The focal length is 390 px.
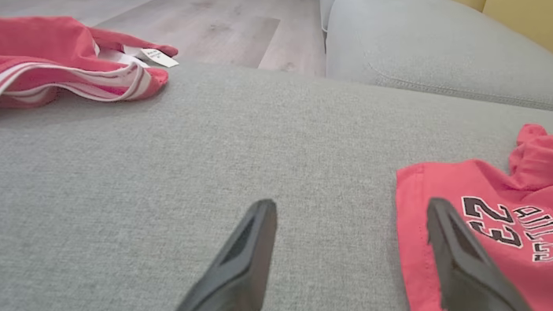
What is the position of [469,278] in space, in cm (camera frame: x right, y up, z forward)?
(3.9, -2.5, 7.2)

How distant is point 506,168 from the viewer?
275 millimetres

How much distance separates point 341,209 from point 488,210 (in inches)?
3.41

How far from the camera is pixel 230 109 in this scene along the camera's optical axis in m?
0.337

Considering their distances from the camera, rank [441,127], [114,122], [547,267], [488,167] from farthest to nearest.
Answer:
[441,127]
[114,122]
[488,167]
[547,267]

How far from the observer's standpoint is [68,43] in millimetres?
370

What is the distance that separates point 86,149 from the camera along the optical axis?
0.271m

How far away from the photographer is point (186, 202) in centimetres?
23.1

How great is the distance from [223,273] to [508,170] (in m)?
0.274

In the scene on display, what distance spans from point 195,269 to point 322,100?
225 mm

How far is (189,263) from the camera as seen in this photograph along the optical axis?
196 millimetres

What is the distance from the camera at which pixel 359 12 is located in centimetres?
103.7

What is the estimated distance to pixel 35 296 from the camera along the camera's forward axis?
18.0 cm

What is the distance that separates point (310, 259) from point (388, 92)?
27.8 cm

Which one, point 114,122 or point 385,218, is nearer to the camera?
point 385,218

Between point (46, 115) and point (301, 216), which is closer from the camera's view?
point (301, 216)

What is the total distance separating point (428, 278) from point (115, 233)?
159mm

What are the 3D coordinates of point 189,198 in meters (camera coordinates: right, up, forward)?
(-0.049, -0.025, 0.235)

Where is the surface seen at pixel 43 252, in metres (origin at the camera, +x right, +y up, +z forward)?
(-0.109, -0.046, 0.199)

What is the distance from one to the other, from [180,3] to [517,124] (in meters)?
2.336

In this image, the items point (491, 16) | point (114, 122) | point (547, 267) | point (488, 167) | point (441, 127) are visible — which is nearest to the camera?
point (547, 267)

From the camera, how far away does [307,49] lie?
6.111ft

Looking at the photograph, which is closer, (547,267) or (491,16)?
(547,267)
